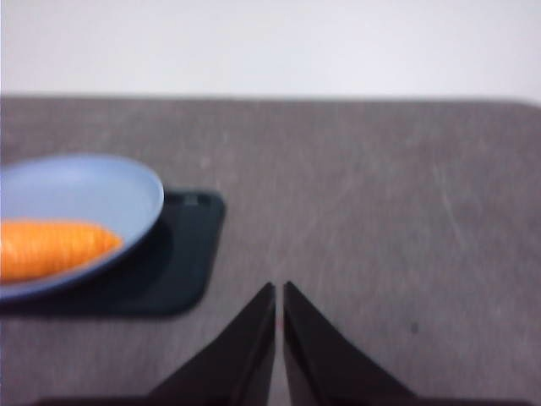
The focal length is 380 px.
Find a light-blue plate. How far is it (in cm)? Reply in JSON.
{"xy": [110, 190], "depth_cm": 38.5}
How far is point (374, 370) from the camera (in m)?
0.073
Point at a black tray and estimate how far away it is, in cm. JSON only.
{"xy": [161, 279], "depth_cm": 29.0}
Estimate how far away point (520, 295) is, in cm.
28.5
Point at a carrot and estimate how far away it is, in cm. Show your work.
Position in the image: (38, 249)
Opposite edges: (60, 221), (60, 272)
Apparent span = 272 - 221 = 51 px
Actual span: about 3.8 cm
Distance from the camera = focal length * actual span / apparent span = 380 * 3.8 / 51 = 28.3 cm
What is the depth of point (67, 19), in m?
0.645
